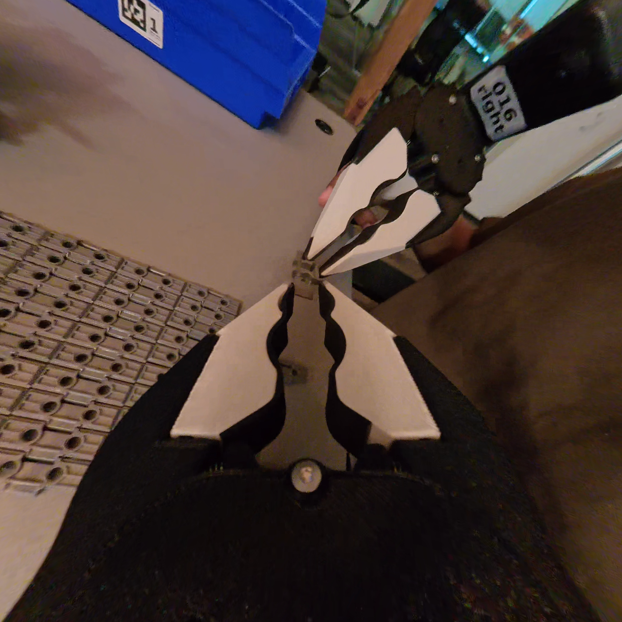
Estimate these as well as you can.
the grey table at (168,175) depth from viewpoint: 22.3 cm.
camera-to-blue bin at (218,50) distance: 25.9 cm.
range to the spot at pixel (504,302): 20.7 cm.
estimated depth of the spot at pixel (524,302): 19.6 cm.
